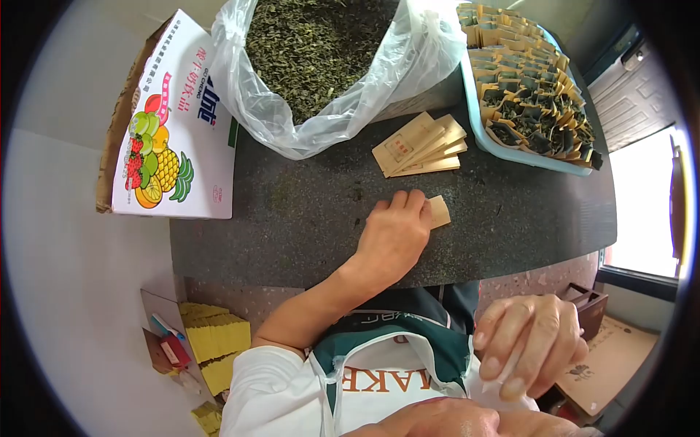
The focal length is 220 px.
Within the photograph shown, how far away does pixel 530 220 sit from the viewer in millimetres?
282

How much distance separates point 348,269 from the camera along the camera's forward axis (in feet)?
0.823

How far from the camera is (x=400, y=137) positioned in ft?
1.084

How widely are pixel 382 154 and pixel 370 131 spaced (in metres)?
0.044

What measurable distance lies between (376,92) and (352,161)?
0.488 feet

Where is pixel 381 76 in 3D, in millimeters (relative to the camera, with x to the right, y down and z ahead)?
(38, -142, 207)

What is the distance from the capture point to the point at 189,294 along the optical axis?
1.356 metres

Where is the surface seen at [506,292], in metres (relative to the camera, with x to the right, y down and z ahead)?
(0.848, 0.442, 0.902)

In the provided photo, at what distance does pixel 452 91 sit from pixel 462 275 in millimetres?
285

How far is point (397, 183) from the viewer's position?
1.103ft

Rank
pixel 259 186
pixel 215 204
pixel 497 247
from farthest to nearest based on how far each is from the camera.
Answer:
pixel 259 186 → pixel 215 204 → pixel 497 247

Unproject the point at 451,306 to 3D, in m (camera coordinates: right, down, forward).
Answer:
(0.211, 0.197, 0.386)

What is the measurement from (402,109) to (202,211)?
34.6 centimetres

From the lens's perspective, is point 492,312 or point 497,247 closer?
point 492,312

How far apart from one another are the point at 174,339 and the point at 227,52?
1.382m

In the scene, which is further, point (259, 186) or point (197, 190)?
point (259, 186)

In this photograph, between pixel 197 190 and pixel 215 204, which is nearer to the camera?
pixel 197 190

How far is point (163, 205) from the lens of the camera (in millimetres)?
236

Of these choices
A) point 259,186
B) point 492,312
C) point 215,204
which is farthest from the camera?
point 259,186

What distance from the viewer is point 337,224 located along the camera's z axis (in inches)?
13.82

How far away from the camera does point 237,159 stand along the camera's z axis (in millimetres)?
404

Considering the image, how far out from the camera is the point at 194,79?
0.865 ft

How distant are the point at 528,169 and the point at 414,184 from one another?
21.3cm
